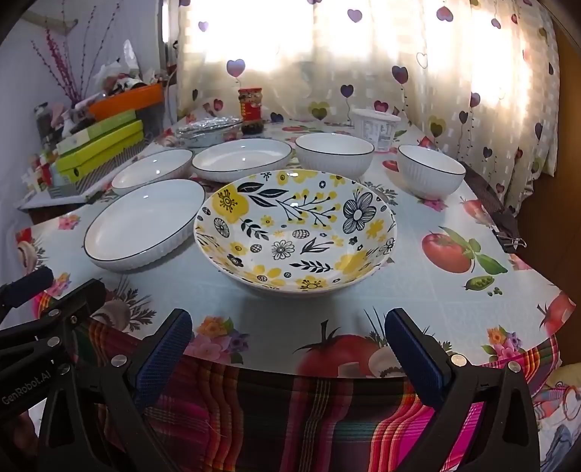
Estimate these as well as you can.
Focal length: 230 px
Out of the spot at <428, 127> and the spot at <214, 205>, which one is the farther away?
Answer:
The spot at <428, 127>.
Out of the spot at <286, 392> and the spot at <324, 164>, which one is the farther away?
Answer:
The spot at <324, 164>.
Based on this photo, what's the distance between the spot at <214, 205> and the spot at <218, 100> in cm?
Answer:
67.0 cm.
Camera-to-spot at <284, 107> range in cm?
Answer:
69.4 cm.
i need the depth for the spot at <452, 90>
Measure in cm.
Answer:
51.0 cm.
